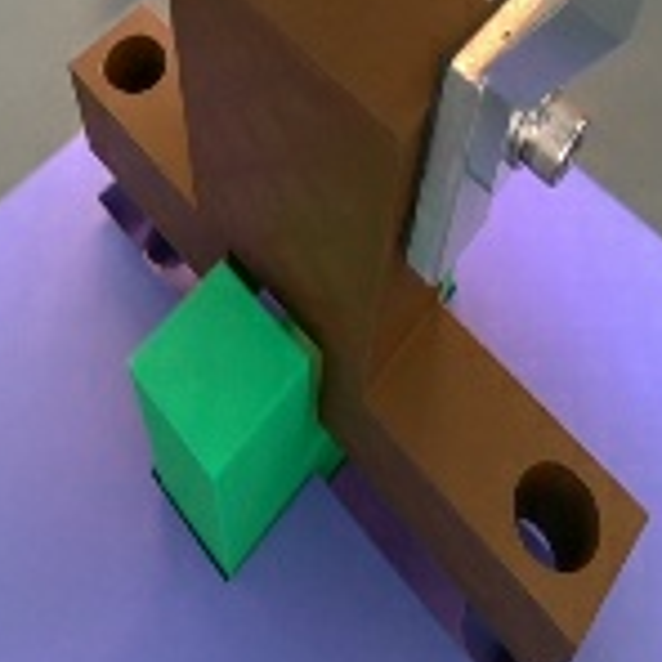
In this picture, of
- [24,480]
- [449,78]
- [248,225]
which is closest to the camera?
[449,78]

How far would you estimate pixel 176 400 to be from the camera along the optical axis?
15.5cm

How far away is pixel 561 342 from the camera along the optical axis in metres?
0.23

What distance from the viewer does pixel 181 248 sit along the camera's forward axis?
22.0cm

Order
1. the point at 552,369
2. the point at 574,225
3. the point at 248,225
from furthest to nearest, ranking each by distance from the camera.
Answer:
the point at 574,225
the point at 552,369
the point at 248,225

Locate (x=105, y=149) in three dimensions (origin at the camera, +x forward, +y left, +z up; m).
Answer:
(0.228, 0.076, 0.046)

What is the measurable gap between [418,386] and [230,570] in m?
0.06

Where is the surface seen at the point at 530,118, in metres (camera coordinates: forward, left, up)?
(0.110, -0.031, 0.025)

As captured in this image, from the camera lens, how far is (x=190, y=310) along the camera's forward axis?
0.537 feet

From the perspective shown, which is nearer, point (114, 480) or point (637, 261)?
point (114, 480)

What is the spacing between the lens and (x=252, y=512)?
0.593ft

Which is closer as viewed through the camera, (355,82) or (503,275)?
(355,82)

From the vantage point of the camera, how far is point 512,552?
166mm

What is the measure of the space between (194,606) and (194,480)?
40mm

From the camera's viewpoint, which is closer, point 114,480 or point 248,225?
point 248,225

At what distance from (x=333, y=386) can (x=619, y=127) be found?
0.23 meters

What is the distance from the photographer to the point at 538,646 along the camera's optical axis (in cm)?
17.2

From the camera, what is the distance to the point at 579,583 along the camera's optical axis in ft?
0.54

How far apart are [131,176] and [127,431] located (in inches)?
2.42

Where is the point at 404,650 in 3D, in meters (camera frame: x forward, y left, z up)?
(0.192, -0.019, -0.063)

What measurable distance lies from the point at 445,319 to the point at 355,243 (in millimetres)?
55

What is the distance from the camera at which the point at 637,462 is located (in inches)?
8.57

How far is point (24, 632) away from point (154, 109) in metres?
0.12
